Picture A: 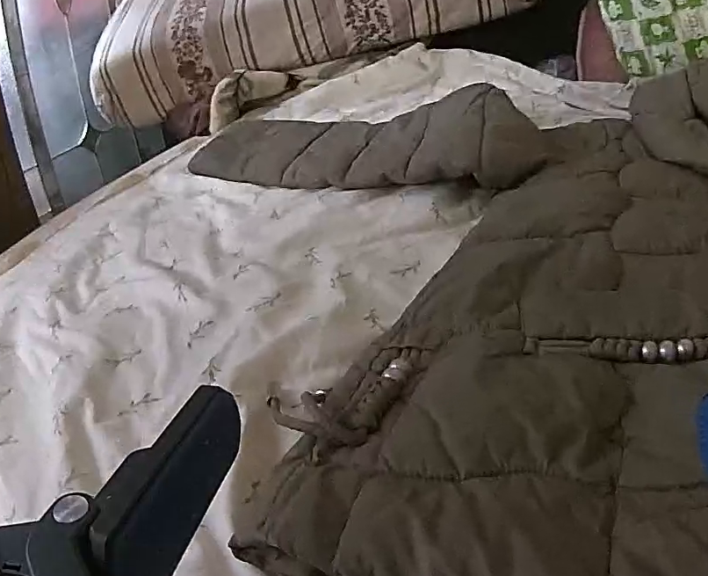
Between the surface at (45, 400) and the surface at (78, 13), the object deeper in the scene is the surface at (78, 13).
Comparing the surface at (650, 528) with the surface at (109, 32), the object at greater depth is the surface at (109, 32).
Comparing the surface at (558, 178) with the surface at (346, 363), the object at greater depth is the surface at (558, 178).
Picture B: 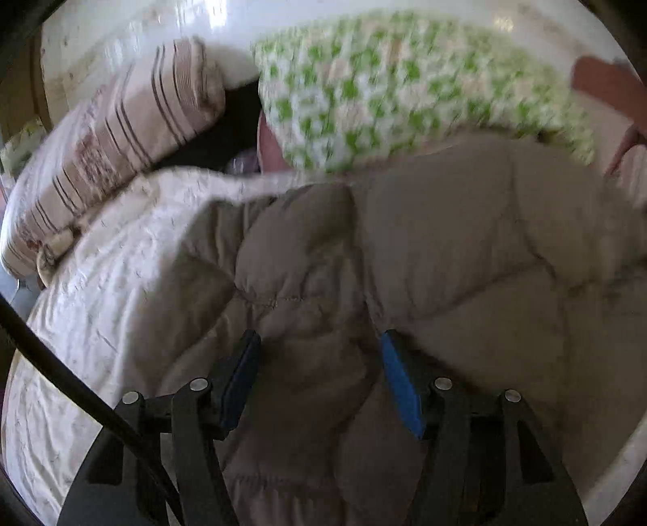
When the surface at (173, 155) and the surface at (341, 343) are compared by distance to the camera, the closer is the surface at (341, 343).
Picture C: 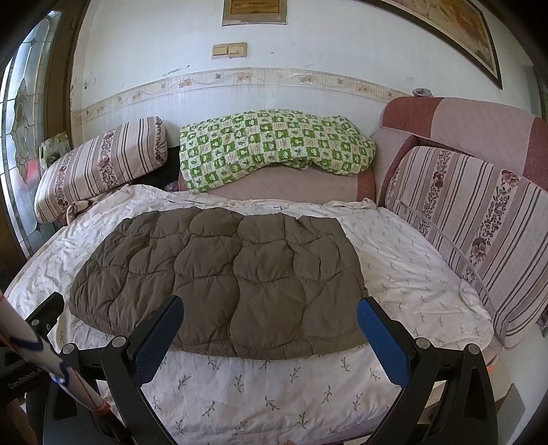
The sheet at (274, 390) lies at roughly 23 centimeters from the camera.
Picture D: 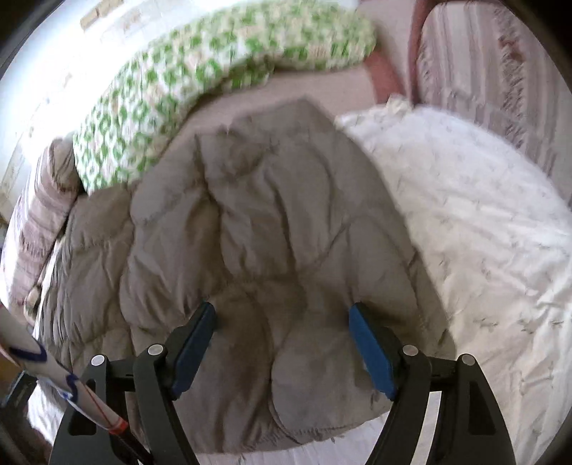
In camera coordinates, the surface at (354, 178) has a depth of 14 centimeters.
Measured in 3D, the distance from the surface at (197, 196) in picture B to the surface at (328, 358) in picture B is 36 centimeters.
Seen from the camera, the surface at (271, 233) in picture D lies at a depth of 14 centimeters.
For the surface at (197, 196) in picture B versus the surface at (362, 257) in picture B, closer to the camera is the surface at (362, 257) in picture B.
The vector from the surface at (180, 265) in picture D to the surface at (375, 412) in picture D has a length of 15 centimeters.
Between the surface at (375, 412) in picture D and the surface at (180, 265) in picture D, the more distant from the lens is the surface at (180, 265) in picture D.
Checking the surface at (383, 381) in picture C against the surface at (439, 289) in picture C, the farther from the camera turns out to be the surface at (439, 289) in picture C.
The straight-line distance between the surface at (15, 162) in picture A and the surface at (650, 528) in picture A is 103 centimeters.
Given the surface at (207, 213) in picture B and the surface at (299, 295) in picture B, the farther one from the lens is the surface at (207, 213) in picture B.
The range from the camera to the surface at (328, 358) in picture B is 11 centimeters.
